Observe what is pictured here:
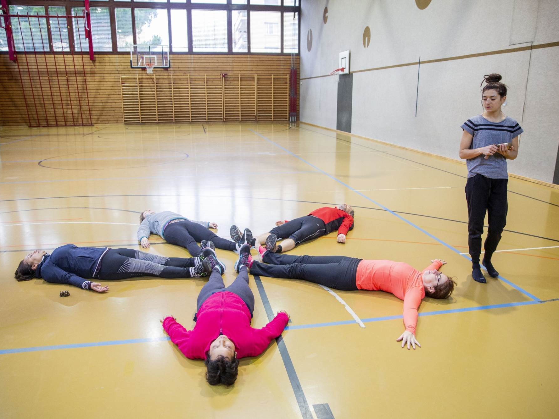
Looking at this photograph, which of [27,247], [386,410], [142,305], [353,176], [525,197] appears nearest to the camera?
[386,410]

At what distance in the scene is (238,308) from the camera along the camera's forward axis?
2.56 meters

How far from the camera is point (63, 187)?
21.1ft

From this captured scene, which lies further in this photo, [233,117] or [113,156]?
[233,117]

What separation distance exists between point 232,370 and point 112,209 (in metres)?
3.74

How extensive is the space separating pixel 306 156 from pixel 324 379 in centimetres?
777

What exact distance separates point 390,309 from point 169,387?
1.61 meters

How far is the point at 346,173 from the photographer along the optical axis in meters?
7.59

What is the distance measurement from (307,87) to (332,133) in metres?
5.02

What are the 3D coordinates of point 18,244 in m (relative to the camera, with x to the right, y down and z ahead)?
(-2.66, 0.36, 4.05)

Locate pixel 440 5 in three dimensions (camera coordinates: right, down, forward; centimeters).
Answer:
(351, -445, 892)

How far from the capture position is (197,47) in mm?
18819

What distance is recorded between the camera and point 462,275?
3474 mm

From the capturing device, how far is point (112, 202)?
18.0 ft

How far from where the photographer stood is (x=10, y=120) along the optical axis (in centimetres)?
1791

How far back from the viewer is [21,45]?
56.6 feet

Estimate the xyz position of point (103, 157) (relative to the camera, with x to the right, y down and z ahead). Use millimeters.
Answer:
(-4125, -1232, 9370)

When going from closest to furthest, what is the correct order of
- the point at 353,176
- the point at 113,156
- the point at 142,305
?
the point at 142,305
the point at 353,176
the point at 113,156

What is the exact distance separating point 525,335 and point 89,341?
276 cm

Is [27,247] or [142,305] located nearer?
[142,305]

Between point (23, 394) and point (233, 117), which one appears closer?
point (23, 394)

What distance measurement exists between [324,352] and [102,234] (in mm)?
2926

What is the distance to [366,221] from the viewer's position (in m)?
4.88
